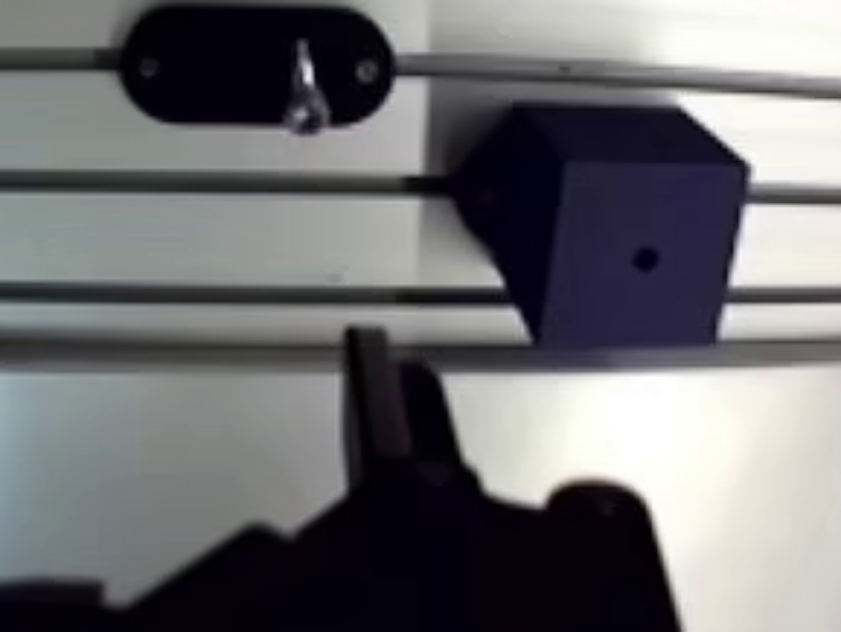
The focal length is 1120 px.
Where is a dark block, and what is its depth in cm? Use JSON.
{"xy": [600, 190], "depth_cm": 38.0}
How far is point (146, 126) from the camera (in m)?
0.436
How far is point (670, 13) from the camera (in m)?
0.427
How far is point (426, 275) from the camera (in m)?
0.465
